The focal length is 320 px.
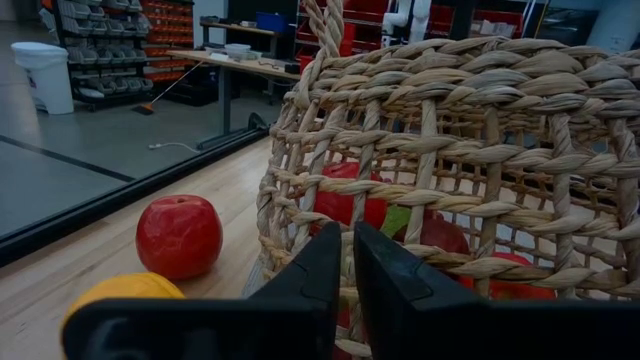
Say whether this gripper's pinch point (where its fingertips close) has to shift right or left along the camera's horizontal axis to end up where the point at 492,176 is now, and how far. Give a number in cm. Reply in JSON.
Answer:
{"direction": "right", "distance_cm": 5.1}

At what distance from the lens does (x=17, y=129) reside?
296.5 cm

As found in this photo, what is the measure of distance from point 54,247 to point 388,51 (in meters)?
0.400

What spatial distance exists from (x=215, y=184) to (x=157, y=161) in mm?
2548

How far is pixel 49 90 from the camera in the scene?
11.275 feet

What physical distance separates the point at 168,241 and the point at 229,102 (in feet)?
10.687

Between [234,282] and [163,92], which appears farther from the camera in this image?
[163,92]

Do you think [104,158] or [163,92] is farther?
[163,92]

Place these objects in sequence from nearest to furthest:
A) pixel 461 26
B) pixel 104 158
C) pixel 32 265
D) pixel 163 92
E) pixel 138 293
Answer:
1. pixel 138 293
2. pixel 32 265
3. pixel 461 26
4. pixel 104 158
5. pixel 163 92

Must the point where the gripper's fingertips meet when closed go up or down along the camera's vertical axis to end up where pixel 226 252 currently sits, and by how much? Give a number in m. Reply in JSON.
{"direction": "down", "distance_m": 0.063}

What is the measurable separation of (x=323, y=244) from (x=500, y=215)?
6.7cm

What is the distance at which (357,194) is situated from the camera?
136 mm

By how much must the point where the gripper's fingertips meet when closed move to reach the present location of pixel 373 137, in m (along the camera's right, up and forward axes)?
(0.012, 0.038, 0.028)

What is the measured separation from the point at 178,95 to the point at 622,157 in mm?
5076

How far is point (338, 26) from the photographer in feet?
0.672

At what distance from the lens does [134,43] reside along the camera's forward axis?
4.347 m

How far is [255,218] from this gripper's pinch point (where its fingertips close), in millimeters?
359

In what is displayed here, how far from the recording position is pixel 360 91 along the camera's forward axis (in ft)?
0.513

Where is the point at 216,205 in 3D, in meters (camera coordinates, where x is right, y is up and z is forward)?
(-0.154, -0.034, 0.472)

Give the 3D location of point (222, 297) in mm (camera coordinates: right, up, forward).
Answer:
(-97, -112, 315)

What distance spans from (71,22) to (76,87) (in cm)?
69.1

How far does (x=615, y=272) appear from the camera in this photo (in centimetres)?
10.7

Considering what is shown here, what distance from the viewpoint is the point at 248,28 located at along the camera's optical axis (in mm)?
4908

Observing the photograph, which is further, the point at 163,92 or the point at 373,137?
the point at 163,92

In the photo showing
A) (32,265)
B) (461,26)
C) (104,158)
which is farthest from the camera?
(104,158)

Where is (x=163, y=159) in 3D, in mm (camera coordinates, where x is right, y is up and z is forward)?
(-1384, 199, 2810)

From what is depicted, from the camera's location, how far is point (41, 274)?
31.4 centimetres
